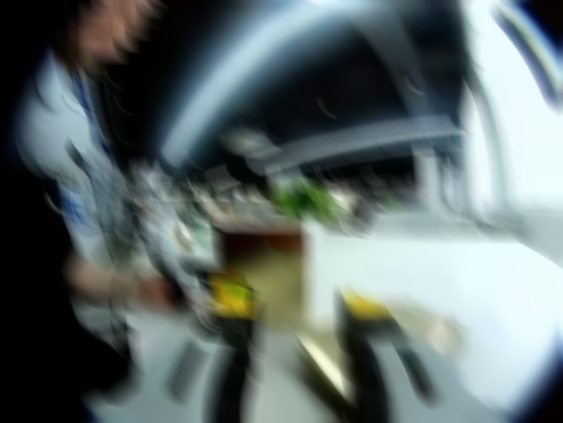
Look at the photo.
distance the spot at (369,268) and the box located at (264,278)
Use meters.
I'd say 0.37 m.
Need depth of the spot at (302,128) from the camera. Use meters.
The spot at (302,128) sits about 3.77 m away.
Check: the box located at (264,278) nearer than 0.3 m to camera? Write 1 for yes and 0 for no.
1
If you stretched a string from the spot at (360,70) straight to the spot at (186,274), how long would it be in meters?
Estimated: 2.98 m.
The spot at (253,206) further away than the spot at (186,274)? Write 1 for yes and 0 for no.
1
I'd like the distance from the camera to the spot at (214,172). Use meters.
Depth: 5.34 m.
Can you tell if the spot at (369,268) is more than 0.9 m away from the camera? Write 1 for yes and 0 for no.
0
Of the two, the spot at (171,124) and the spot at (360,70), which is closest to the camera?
Pretty sure it's the spot at (360,70).
